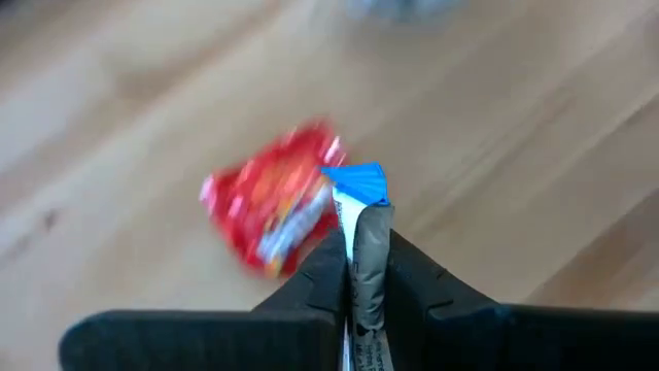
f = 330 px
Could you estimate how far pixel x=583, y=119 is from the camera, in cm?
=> 20.2 cm, roughly.
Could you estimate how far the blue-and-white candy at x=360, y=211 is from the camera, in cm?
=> 8.1 cm, roughly.
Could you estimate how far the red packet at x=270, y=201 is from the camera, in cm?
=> 17.8 cm, roughly.
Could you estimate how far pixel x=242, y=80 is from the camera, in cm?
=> 19.4 cm, roughly.
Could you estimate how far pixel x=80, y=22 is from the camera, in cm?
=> 19.2 cm, roughly.
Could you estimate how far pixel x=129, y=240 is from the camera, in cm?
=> 18.8 cm, roughly.
